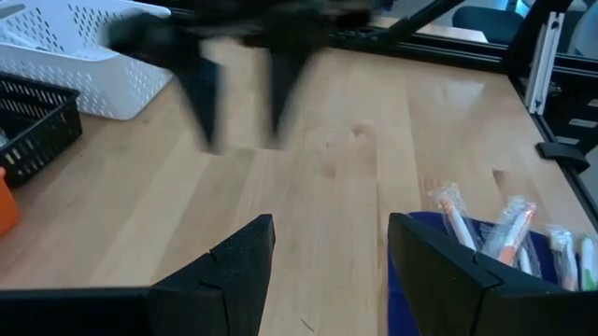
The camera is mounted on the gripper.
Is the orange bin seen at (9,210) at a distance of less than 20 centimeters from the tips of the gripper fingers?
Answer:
no
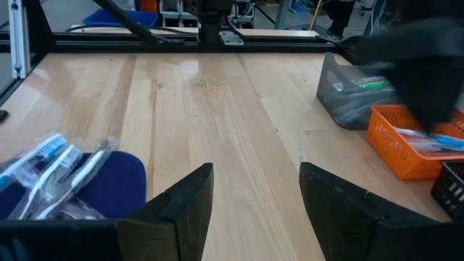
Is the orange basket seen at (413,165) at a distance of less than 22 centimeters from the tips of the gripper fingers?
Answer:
no
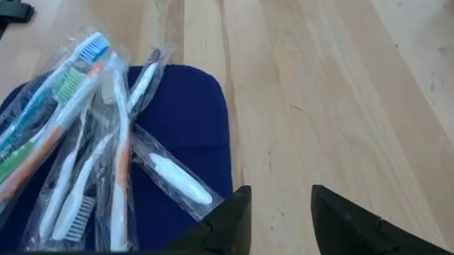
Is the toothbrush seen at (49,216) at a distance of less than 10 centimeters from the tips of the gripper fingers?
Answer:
no
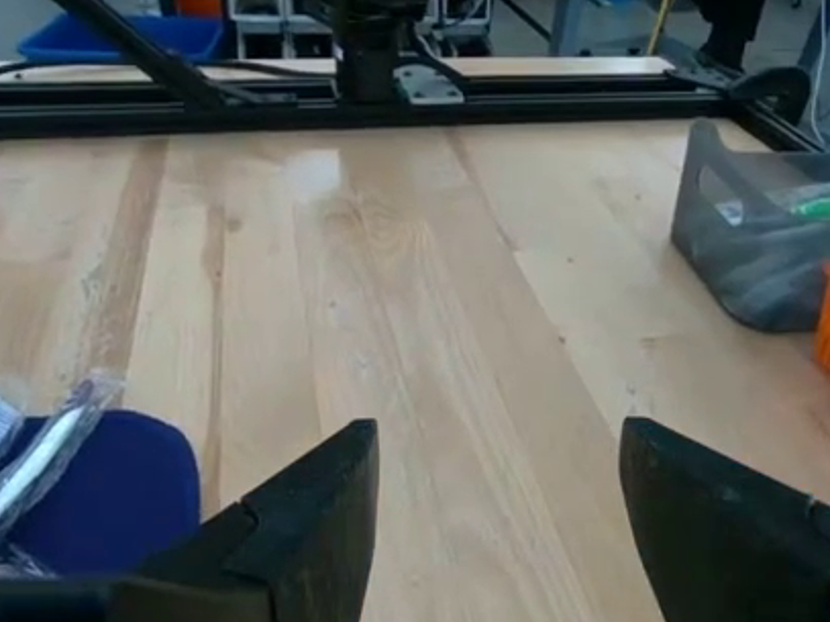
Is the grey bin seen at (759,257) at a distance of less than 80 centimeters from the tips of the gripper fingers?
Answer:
yes
